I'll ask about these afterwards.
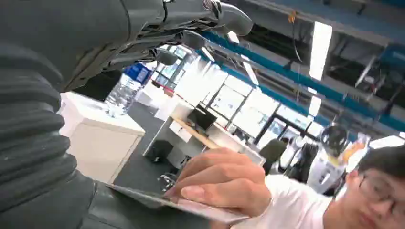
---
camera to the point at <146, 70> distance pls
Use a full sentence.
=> The photo places the point at <146, 70> at a depth of 564 millimetres.
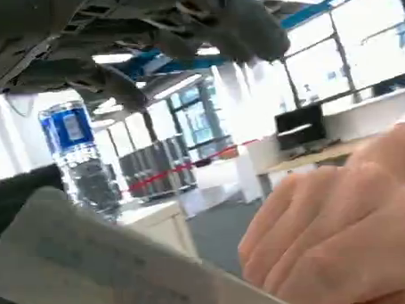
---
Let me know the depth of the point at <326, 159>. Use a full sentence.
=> The estimated depth of the point at <326, 159> from the camera is 2788 millimetres.
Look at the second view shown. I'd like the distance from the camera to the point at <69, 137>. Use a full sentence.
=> The point at <69, 137> appears at a camera distance of 508 millimetres.
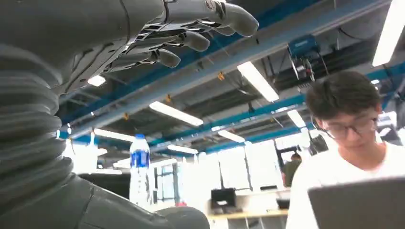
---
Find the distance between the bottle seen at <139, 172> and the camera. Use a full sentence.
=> Seen from the camera, the bottle seen at <139, 172> lies at a depth of 654 millimetres.
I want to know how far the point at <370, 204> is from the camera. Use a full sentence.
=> The point at <370, 204> sits 233 millimetres from the camera.
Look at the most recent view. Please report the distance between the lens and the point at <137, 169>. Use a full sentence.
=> From where the picture was taken, the point at <137, 169> is about 657 millimetres away.
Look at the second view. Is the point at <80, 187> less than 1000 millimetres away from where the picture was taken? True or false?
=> true
